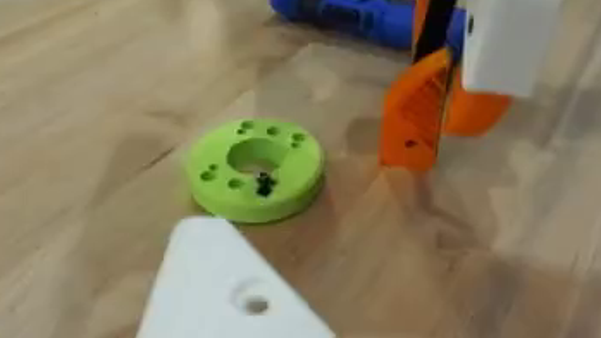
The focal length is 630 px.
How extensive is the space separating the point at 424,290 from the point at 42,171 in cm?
26.4

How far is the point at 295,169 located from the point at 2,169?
7.77 inches

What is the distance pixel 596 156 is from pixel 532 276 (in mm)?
137

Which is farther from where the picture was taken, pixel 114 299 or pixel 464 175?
pixel 464 175

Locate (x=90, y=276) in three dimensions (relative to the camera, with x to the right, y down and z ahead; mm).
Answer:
(-117, 60, 371)

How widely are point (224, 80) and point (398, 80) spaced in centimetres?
17.1

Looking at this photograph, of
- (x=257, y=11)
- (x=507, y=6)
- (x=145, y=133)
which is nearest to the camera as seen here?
(x=507, y=6)

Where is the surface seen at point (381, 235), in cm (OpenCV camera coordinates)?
(5.1, 4.1, 39.1)

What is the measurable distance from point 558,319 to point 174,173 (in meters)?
0.260

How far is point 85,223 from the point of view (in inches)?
15.80

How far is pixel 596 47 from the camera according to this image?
0.570 meters

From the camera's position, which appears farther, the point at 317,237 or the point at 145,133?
the point at 145,133

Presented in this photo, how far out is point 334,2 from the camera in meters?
0.560

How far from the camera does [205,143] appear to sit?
428mm

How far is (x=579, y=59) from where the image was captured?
55.3 centimetres

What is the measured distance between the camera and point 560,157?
44.7 centimetres

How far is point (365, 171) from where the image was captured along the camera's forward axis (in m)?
0.436

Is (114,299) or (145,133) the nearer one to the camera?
(114,299)

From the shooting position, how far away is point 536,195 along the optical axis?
41.7 centimetres

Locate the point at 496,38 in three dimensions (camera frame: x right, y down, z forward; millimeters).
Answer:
(90, -60, 279)

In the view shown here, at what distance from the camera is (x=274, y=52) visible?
557 mm

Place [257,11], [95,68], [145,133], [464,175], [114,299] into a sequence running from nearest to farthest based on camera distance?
[114,299] → [464,175] → [145,133] → [95,68] → [257,11]

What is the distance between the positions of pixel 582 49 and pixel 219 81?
0.338 m
